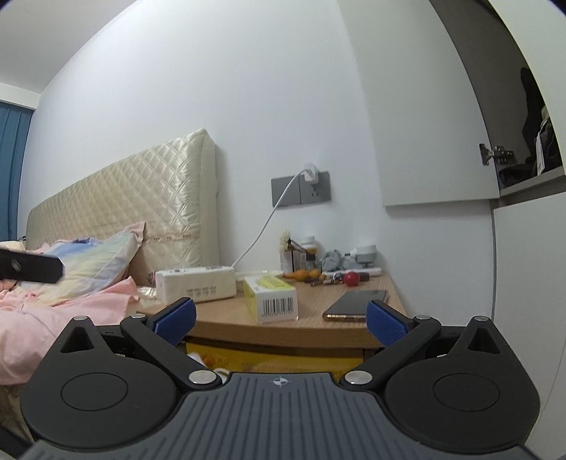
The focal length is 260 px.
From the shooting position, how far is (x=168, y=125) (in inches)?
36.06

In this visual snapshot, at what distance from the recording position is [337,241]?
719 mm

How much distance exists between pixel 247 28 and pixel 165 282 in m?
0.994

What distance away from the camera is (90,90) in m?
1.162

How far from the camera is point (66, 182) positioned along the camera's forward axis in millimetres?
1201

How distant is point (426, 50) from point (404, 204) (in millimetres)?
513

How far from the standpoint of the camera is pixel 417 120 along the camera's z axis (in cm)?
60.9

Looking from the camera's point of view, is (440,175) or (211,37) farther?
(211,37)

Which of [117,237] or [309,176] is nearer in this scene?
[309,176]

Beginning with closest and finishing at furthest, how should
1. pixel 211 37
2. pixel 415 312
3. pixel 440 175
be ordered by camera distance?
pixel 440 175, pixel 415 312, pixel 211 37

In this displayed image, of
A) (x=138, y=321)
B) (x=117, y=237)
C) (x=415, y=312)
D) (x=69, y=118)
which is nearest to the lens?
(x=138, y=321)

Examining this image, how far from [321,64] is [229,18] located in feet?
1.750

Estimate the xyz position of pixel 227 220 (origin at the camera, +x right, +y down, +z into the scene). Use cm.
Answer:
(-16.7, -5.3, 83.4)

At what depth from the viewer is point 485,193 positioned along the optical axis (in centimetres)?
54.4

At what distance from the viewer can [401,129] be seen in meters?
0.629

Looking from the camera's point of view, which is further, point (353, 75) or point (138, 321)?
point (353, 75)

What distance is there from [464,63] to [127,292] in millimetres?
1135

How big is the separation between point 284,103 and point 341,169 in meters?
0.287

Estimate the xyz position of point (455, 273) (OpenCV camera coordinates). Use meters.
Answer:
(0.479, 0.098, 0.603)

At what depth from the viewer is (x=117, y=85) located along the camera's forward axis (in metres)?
1.050

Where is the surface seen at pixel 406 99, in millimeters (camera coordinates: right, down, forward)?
(360, -388, 616)

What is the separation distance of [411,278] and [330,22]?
35.19 inches

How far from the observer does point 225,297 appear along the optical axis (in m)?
0.467
